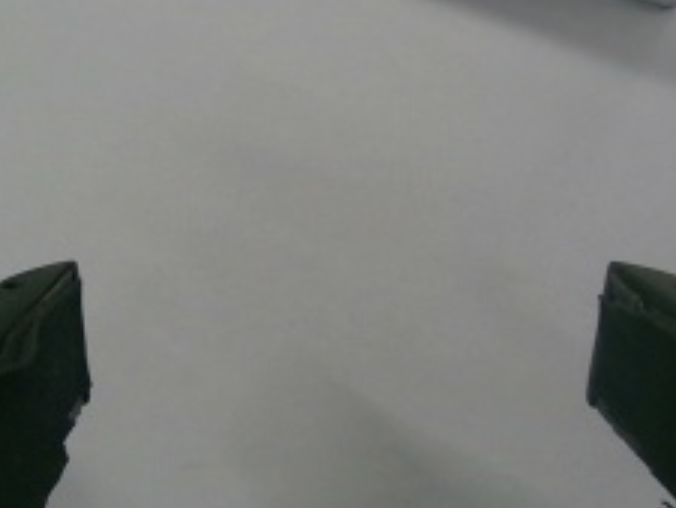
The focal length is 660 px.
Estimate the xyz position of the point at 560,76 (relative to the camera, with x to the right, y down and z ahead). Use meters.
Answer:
(0.068, -0.055, 0.208)

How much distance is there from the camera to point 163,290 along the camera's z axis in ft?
0.51

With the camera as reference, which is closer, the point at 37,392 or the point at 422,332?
the point at 37,392

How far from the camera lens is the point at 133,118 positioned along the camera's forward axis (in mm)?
185

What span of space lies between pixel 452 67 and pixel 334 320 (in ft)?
0.32

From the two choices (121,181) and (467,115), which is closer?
(121,181)

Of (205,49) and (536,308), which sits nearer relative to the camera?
(536,308)

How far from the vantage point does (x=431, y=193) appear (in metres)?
0.18

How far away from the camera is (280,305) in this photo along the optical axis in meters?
0.15

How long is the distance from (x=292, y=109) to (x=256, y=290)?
6.2 centimetres

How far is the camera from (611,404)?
95mm

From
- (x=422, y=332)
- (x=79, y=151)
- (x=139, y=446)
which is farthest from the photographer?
(x=79, y=151)

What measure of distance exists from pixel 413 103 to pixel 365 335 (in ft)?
0.26

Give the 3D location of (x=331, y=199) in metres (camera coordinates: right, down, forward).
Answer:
(-0.002, -0.014, 0.173)

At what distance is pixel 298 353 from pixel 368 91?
0.09m

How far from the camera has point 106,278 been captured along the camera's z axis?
154 millimetres

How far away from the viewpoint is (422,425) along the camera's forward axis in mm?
141

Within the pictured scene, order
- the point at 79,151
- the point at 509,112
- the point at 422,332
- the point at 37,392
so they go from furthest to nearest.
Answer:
the point at 509,112 > the point at 79,151 > the point at 422,332 > the point at 37,392

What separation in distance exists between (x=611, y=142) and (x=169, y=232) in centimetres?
12.7

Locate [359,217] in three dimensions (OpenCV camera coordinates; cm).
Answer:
(0.5, -0.9, 17.1)

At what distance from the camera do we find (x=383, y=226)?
0.17 metres

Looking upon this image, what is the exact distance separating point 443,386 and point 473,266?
3.4cm

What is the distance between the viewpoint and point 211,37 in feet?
0.68
